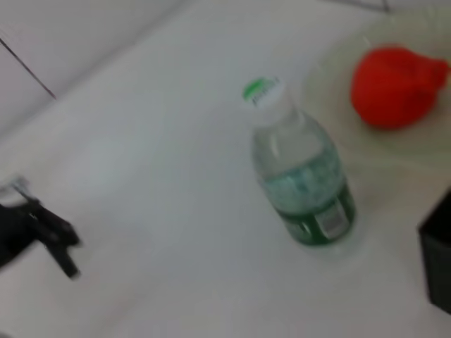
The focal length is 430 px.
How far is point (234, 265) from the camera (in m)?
0.396
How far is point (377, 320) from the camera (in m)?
0.316
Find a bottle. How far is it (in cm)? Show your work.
Location: (298, 168)
Edge pixels: (257, 174), (334, 146)
Size in pixels = sqrt((334 - 257)**2 + (174 - 146)**2) = 82 px
Real size ~ 5.6 cm
Distance = focal length * real size / size in pixels = 430 * 5.6 / 82 = 29.4 cm
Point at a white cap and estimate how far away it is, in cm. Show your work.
Location: (266, 98)
Edge pixels: (247, 108), (287, 92)
Size in pixels = sqrt((287 - 247)**2 + (108 - 92)**2) = 43 px
Real size ~ 2.6 cm
Distance = focal length * real size / size in pixels = 430 * 2.6 / 43 = 26.0 cm
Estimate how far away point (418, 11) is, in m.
0.452
